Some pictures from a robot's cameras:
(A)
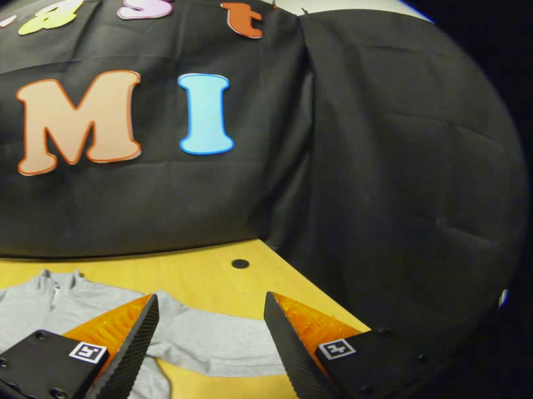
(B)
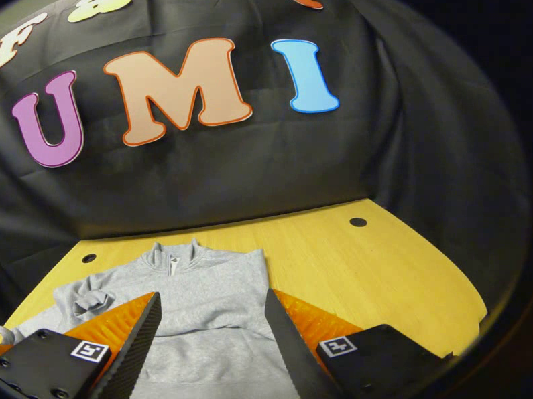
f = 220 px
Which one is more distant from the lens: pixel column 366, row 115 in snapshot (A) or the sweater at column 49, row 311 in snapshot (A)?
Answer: Pixel column 366, row 115 in snapshot (A)
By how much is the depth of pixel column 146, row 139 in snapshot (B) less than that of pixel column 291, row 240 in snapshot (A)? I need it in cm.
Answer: 41.6 centimetres
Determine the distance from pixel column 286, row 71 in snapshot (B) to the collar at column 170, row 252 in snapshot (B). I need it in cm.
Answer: 69.0 centimetres
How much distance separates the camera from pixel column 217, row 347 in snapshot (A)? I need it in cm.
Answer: 29.4 centimetres
